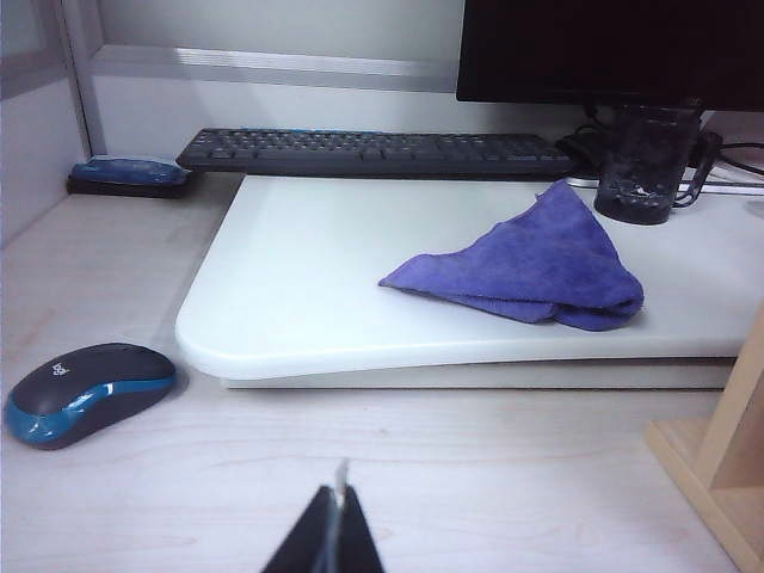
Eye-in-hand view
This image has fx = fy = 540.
<question>how far left-right is the mouse at x=86, y=390 relative to the hand
Use cm. Roughly is fine. Say it as you would aloud.</question>
<answer>seventeen centimetres left</answer>
<question>Is the gripper to the left of the white raised board at x=299, y=322 in the image?</question>
<answer>no</answer>
<question>please estimate depth for the mouse at x=86, y=390
Use cm. Roughly is fine. Say it as you would aloud.</question>
<answer>thirty-two centimetres</answer>
<question>Looking down the gripper's axis, how far ahead of the tips is the white raised board at x=299, y=322, in cm? Roughly is fine. Say it as you would aloud.</question>
<answer>twenty-three centimetres</answer>
<question>The distance from the gripper fingertips to the purple cloth at x=525, y=269 is what, in cm? Roughly is fine. Say it as you would aloud.</question>
<answer>thirty centimetres</answer>
